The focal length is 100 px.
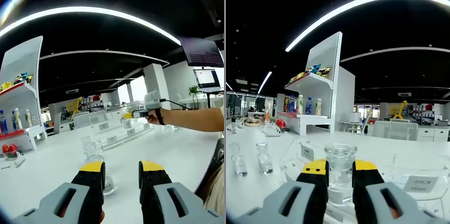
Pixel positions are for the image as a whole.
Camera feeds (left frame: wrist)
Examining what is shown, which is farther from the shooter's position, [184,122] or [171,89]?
[171,89]

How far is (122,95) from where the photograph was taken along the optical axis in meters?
5.77

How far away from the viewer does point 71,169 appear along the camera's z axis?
289 millimetres

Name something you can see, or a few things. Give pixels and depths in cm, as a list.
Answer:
- table (179,149): 25.9 cm

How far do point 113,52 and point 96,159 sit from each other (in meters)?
3.47

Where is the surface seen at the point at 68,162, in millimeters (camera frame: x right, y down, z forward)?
(-182, 207, 340)

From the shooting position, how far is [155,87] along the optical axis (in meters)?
4.21

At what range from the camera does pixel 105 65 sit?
3.98 m

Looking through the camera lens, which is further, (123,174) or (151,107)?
(151,107)

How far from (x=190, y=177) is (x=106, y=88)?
5.95 m

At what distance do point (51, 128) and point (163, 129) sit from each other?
262.3 cm

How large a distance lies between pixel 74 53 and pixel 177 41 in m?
3.19

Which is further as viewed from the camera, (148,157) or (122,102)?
(122,102)

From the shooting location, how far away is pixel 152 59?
3633mm

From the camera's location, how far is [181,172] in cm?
15.9

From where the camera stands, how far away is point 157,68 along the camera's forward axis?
4085mm

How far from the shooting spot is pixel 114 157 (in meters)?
0.33

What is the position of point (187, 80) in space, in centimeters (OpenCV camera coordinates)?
(367.5, -159.0, 361.3)
